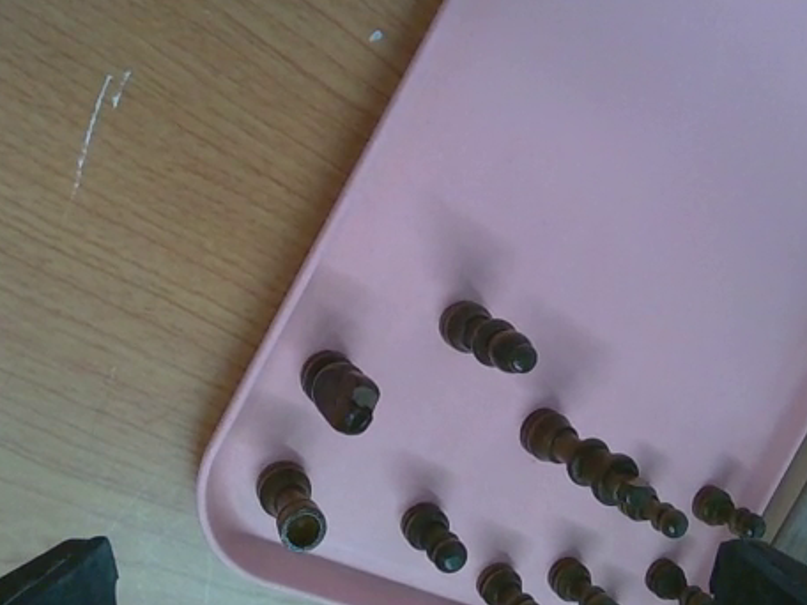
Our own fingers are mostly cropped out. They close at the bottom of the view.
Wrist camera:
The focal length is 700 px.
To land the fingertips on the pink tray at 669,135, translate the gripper 3.6 inches right, 1.3 inches up and 7.1 inches forward.
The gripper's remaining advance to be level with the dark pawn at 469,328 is 4.9 inches.
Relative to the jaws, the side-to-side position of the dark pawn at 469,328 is 0.7 inches right.
